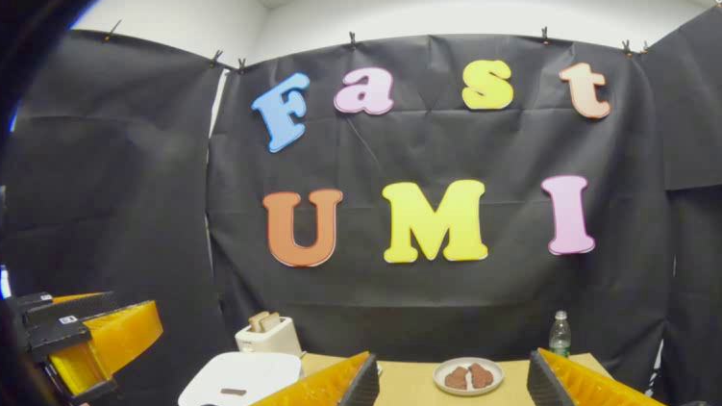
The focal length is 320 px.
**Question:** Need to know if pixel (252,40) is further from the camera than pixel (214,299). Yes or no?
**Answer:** yes

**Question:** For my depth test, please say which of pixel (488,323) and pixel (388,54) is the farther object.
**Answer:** pixel (388,54)

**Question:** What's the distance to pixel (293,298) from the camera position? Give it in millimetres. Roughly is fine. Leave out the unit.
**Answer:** 1084

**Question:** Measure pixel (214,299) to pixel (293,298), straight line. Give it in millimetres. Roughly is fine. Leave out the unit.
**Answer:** 324

